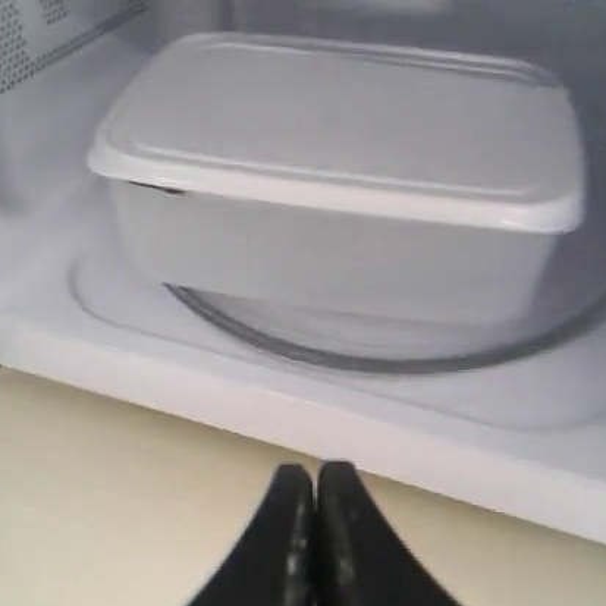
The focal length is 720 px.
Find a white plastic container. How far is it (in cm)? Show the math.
Pixel: (386, 182)
Endpoints: (92, 152), (582, 201)
Size in pixels = √((582 − 92)² + (201 − 152)²) = 492 px
True size ≈ 18.1 cm
Distance from the camera = focal length × true size ÷ size in pixels = 720 × 18.1 ÷ 492 = 26.5 cm
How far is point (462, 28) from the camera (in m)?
0.475
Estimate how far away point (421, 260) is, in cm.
28.5
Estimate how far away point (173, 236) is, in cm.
29.8
